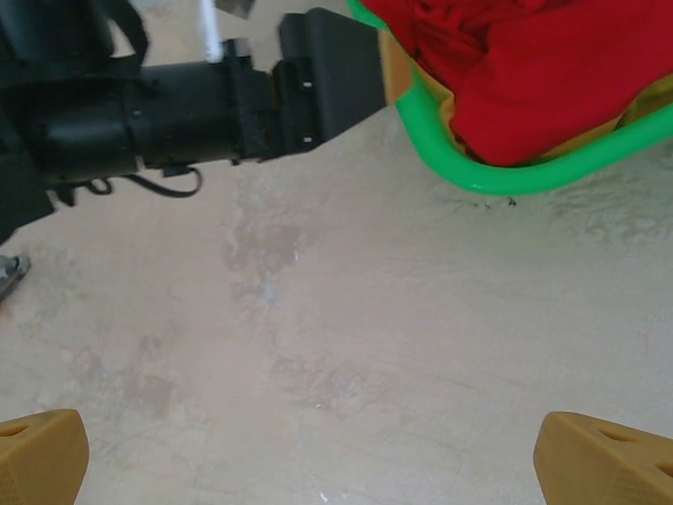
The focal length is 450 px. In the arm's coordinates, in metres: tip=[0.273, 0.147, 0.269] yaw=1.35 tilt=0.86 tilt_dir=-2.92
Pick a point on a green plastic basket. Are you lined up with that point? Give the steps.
Green plastic basket: pixel (470, 175)
Where the gripper would land if lowered straight down: (475, 410)
Gap right in the picture ~ 0.021 m
Gap up in the picture ~ 0.134 m
Picture right, in the arm's axes = (cos(yaw), sin(yaw)) = (cos(1.35), sin(1.35)) = (0.219, 0.976)
Picture up, in the arm's axes = (-sin(yaw), cos(yaw)) = (-0.976, 0.219)
Move = gap right * picture right + gap up * picture up = 0.021 * (0.219, 0.976) + 0.134 * (-0.976, 0.219) = (-0.126, 0.050) m
Goal = tip + move = (0.273, 0.147) + (-0.126, 0.050) = (0.147, 0.197) m
Length of the move = sqrt((-0.126)**2 + 0.050**2) = 0.136 m
Lined up (within 0.02 m)? 0.136 >= 0.02, so no
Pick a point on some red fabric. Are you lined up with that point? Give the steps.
Red fabric: pixel (538, 73)
Where the gripper would land if lowered straight down: (475, 410)
Gap right in the picture ~ 0.065 m
Gap up in the picture ~ 0.183 m
Picture right, in the arm's axes = (cos(yaw), sin(yaw)) = (cos(1.35), sin(1.35)) = (0.219, 0.976)
Picture up, in the arm's axes = (-sin(yaw), cos(yaw)) = (-0.976, 0.219)
Move = gap right * picture right + gap up * picture up = 0.065 * (0.219, 0.976) + 0.183 * (-0.976, 0.219) = (-0.164, 0.104) m
Goal = tip + move = (0.273, 0.147) + (-0.164, 0.104) = (0.109, 0.251) m
Length of the move = sqrt((-0.164)**2 + 0.104**2) = 0.194 m
Lined up (within 0.02 m)? 0.194 >= 0.02, so no
